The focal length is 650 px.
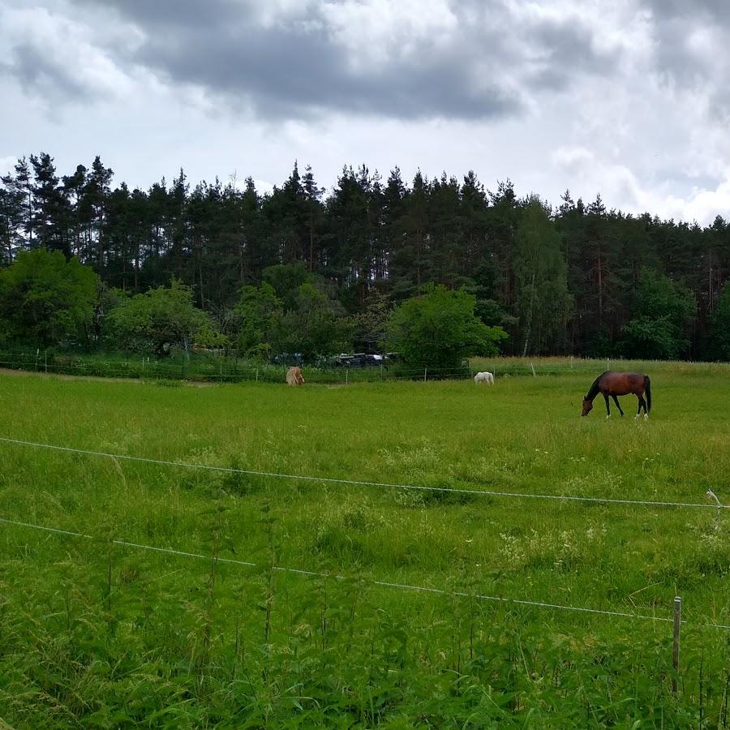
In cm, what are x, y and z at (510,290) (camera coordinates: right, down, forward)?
(1436, -732, 6406)

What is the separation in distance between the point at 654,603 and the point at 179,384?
94.8 ft

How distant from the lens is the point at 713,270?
7312 centimetres

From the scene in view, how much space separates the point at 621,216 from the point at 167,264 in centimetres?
5345

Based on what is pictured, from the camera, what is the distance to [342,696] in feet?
10.7

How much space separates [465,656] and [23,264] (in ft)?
142

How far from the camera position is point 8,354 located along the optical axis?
37469 mm

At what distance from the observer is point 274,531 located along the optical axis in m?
7.59

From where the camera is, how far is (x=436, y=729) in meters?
3.10

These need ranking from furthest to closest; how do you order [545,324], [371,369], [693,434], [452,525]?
[545,324]
[371,369]
[693,434]
[452,525]

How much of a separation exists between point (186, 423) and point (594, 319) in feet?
197

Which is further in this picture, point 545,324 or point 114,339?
point 545,324

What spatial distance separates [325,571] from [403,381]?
1230 inches

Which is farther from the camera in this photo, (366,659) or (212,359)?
(212,359)

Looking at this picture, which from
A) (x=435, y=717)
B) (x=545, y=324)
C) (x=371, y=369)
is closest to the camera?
(x=435, y=717)

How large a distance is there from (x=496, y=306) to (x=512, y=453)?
47.7 metres

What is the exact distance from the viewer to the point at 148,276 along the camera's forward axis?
68062 mm

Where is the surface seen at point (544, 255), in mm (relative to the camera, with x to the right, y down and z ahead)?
(16878, -10325, 61000)

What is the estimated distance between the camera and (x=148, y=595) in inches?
169

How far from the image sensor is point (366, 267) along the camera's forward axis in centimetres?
6706

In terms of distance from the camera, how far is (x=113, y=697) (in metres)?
3.32

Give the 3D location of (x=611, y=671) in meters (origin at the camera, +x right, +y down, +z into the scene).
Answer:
(1.43, 1.78, 3.77)

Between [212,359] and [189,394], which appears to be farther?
[212,359]
